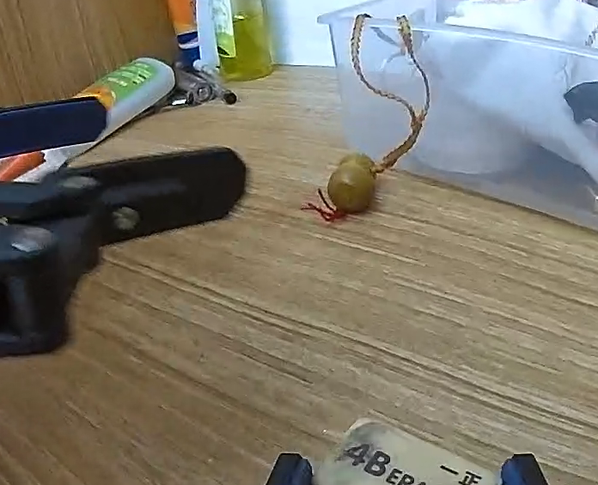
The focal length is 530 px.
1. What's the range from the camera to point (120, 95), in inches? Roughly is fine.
It's 14 inches away.
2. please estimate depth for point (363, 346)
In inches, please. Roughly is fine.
Depth: 6 inches.
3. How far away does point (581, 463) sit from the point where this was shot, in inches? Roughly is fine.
About 4 inches from the camera.
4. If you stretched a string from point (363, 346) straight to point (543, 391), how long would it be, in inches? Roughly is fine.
It's about 2 inches.
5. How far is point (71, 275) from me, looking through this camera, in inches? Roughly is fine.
The depth is 3 inches.
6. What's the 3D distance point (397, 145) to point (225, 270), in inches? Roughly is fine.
Close to 4 inches.
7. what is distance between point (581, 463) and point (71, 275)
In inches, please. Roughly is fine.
That's roughly 5 inches.
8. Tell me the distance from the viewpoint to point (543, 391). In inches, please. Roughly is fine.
5 inches, roughly.
